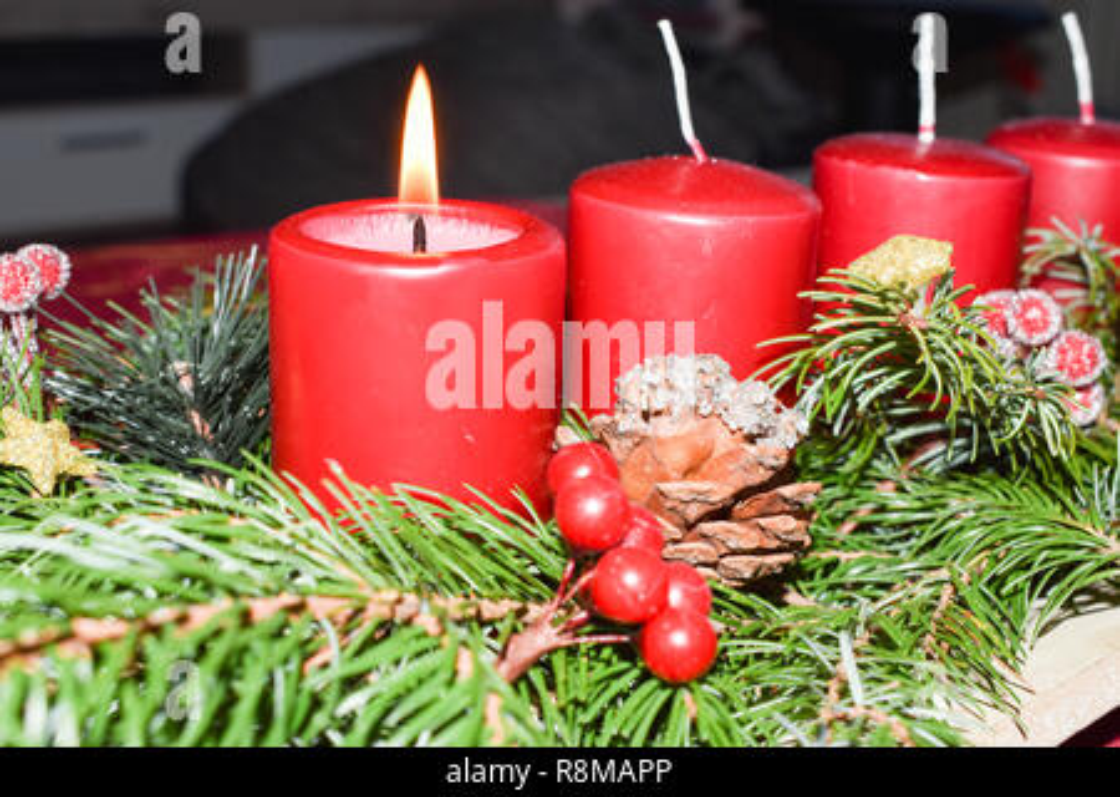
camera range to the gold star ornament located at (904,262) - 15.3 inches
measured depth of pixel (693,255) - 15.4 inches
pixel (416,476) distance from pixel (429,626) - 1.8 inches
the red candle located at (416,344) depth estimate - 14.4 inches
pixel (429,626) distance from viewpoint - 13.3 inches
distance the candle rim located at (424,260) to the red candle located at (416,344) - 0.7 inches
the pine cone located at (710,464) distance to camera - 14.4 inches
